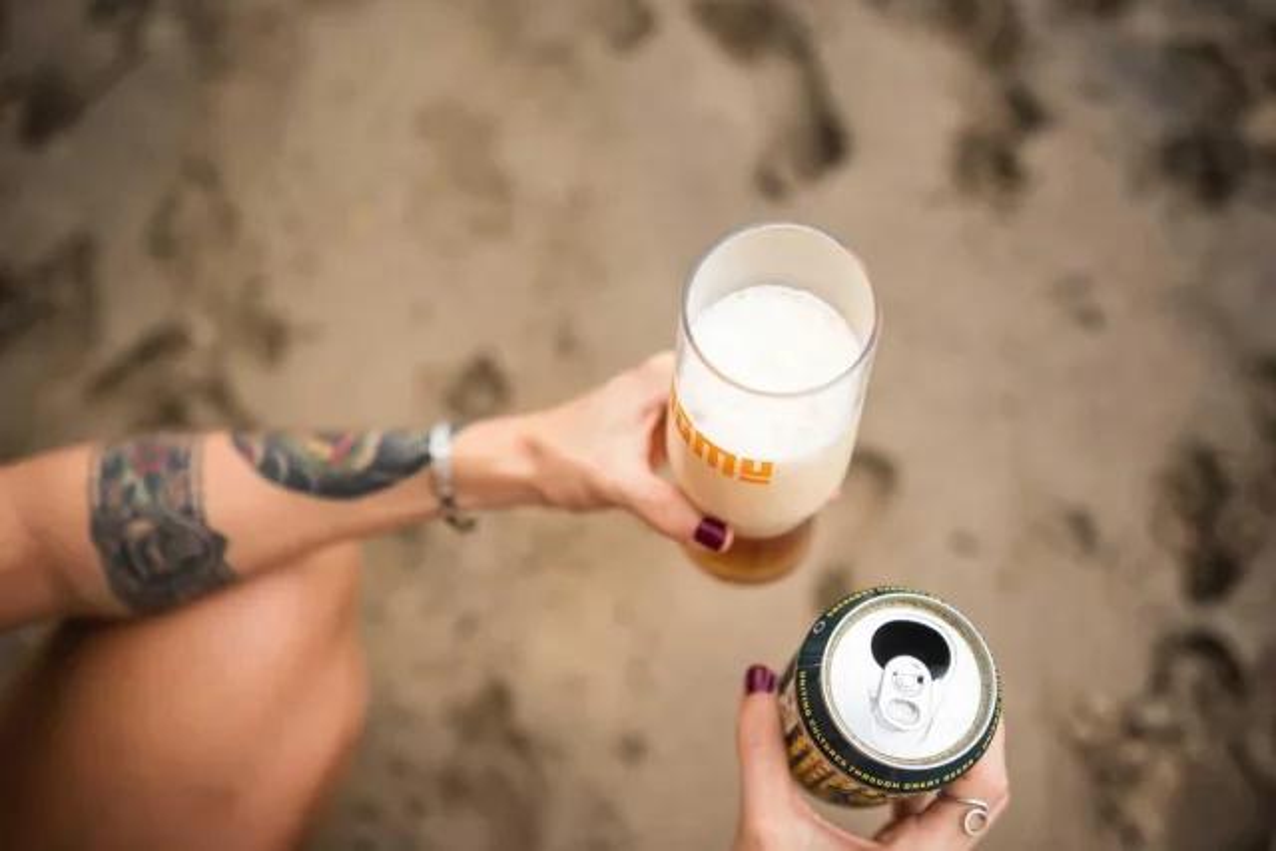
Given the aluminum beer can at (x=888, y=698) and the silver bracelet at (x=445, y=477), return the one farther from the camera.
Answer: the silver bracelet
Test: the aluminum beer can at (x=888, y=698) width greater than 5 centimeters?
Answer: yes
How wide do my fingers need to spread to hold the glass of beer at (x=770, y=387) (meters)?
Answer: 0.068 meters
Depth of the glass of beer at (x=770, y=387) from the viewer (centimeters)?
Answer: 73.4 centimeters
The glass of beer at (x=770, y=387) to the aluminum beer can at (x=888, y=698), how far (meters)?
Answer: 0.119 meters
